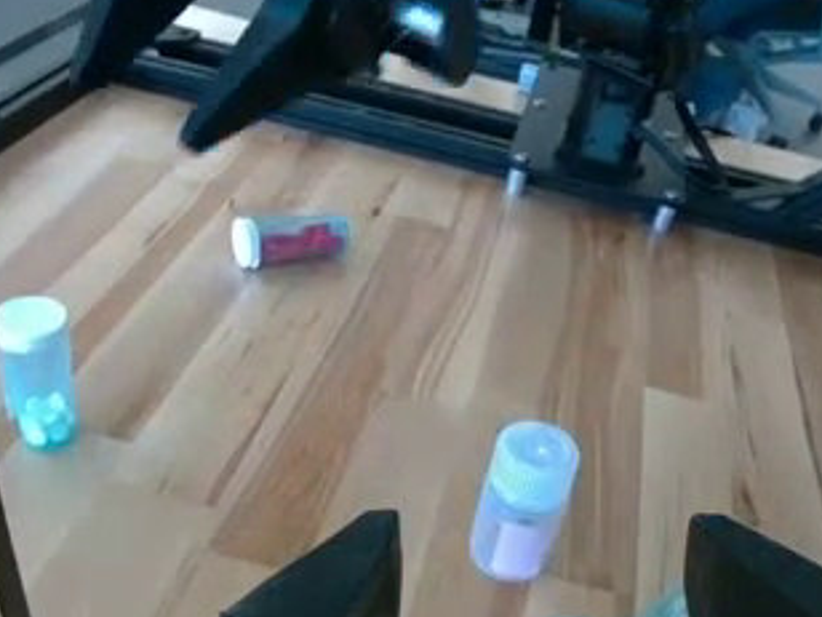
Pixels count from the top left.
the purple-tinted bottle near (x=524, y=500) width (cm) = 3.3
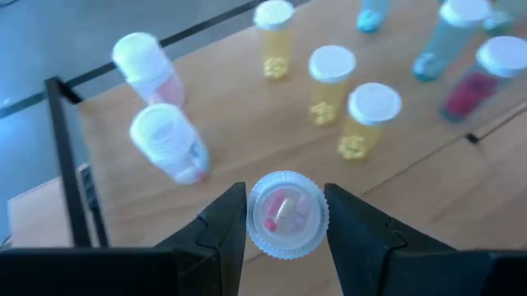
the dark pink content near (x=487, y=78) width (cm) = 2.1
